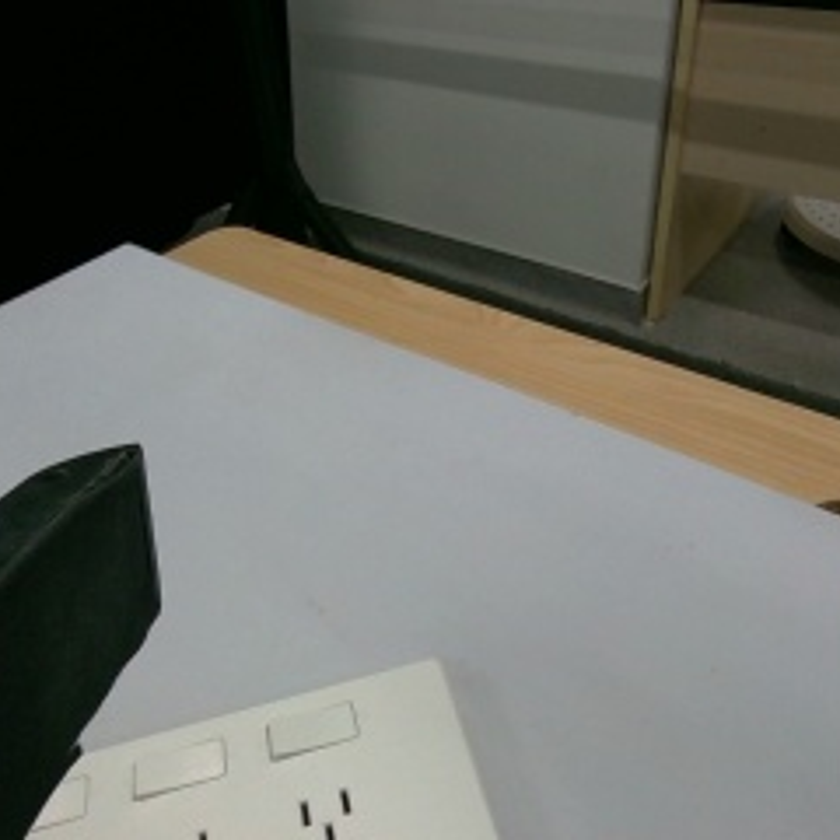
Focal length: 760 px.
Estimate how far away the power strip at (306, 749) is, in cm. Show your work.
Actual span ≈ 12.4 cm
Edge pixels: (96, 749), (467, 749)
Span in the image = 467 - 96 = 371 px
Distance from the camera = focal length · actual span / span in the image = 760 · 12.4 / 371 = 25.4 cm
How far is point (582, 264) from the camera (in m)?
1.58
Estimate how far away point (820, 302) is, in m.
1.61
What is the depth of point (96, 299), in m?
0.54
